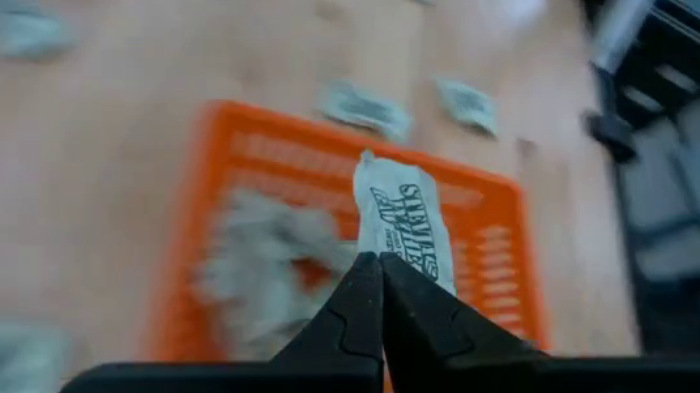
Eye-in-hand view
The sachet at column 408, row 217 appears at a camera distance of 5 in.
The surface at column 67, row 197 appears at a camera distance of 7 in.
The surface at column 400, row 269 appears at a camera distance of 4 in.
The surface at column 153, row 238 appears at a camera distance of 7 in.
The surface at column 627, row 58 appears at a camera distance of 21 in.
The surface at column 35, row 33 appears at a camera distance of 8 in.
